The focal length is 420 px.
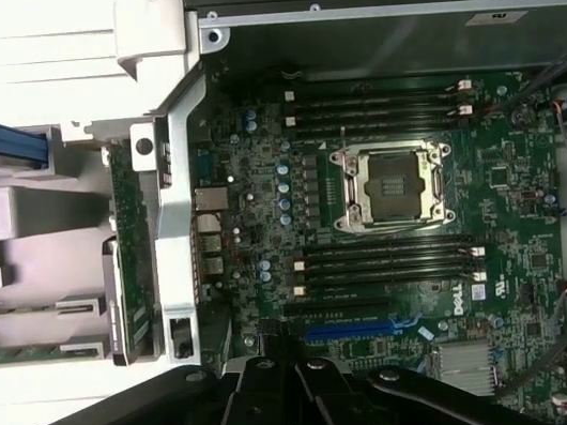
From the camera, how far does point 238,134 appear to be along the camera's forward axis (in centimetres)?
34.9

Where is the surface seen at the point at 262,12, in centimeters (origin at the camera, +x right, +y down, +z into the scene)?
(-1.0, -9.7, 20.1)

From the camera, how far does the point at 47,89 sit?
35.8 cm

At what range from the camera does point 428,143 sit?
356 mm

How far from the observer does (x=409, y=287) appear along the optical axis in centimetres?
36.3

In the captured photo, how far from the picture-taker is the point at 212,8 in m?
0.20

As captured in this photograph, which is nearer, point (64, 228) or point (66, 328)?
point (64, 228)

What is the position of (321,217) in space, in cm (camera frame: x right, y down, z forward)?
(3.1, 0.4, 35.5)

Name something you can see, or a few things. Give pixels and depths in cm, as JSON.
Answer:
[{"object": "green motherboard", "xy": [274, 209], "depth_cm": 35.2}, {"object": "bare processor socket", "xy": [393, 186], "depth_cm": 35.6}]

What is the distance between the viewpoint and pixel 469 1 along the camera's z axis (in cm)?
22.1

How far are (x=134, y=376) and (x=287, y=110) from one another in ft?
0.87

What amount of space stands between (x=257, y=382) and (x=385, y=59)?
0.28 m

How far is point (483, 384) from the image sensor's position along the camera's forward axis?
0.36 meters

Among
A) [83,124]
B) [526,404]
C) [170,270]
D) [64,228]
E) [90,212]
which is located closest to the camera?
[170,270]

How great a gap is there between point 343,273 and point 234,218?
10.2cm

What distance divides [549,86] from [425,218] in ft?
0.52

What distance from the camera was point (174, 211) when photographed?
0.695 feet

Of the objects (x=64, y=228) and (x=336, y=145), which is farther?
(x=336, y=145)
